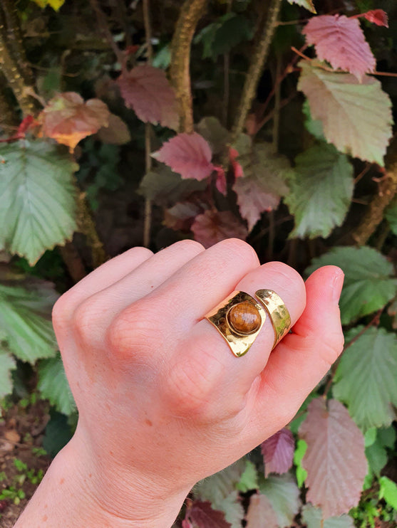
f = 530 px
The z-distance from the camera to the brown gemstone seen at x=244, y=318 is 7.2 in.
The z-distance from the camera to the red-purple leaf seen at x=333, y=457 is 12.9 in.
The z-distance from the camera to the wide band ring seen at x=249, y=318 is 7.2 in.
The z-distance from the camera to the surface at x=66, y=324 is 8.5 in.
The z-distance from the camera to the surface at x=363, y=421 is 13.2 in.
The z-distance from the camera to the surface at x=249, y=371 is 7.2 in.
